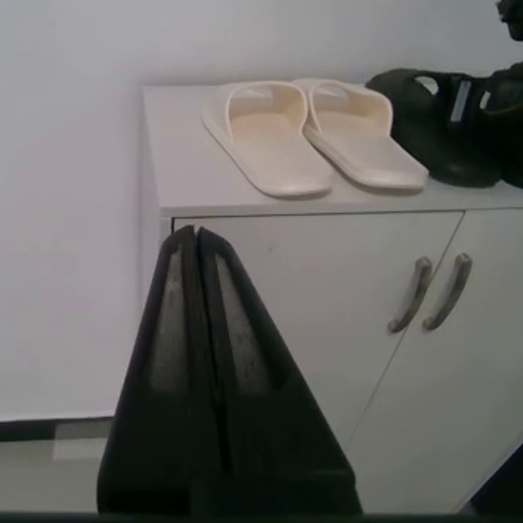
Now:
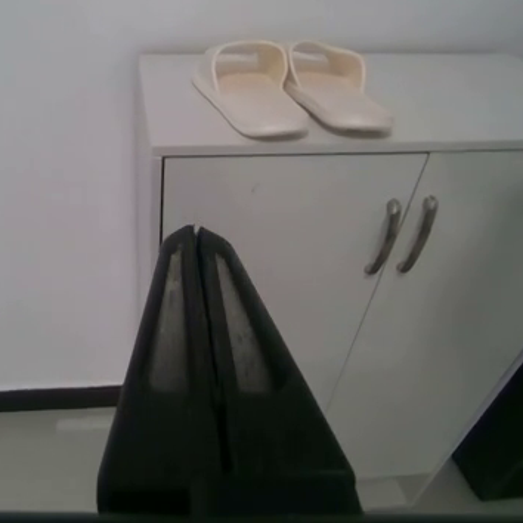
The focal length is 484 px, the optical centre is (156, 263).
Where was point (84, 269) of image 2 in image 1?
[84, 302]
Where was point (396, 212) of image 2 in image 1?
[426, 267]
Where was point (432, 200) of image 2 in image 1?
[465, 257]
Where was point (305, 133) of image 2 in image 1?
[329, 190]
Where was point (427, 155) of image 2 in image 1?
[463, 213]
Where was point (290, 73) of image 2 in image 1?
[310, 117]
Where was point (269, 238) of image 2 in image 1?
[286, 299]
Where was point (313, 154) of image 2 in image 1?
[338, 213]
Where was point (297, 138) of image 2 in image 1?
[321, 196]
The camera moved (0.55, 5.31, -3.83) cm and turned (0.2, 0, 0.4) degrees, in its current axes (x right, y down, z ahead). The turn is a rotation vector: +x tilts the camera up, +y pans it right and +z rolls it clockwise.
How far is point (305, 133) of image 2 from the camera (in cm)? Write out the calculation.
Match in image 1: (329, 190)
Lens distortion: small
Corrected for the turn = (329, 190) rotated by (-0.2, 0, -0.4) degrees = (328, 191)
Disparity in y = 191 - 133 = 58 px
Pixels from centre = 191 - 263 = -72 px
Depth = (focal length · move down - pixels from centre · move ahead) / disparity = (484 · 5.31 - (-72) · (-3.83)) / 58 = (2570.04 - 275.76) / 58 = 2294.28 / 58 = 39.6 cm
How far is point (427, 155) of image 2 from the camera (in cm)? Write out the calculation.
Match in image 1: (463, 213)
Lens distortion: small
Corrected for the turn = (463, 213) rotated by (-0.2, 0, -0.4) degrees = (463, 213)
Disparity in y = 213 - 155 = 58 px
Pixels from centre = 213 - 263 = -50 px
Depth = (focal length · move down - pixels from centre · move ahead) / disparity = (484 · 5.31 - (-50) · (-3.83)) / 58 = (2570.04 - 191.5) / 58 = 2378.54 / 58 = 41.0 cm
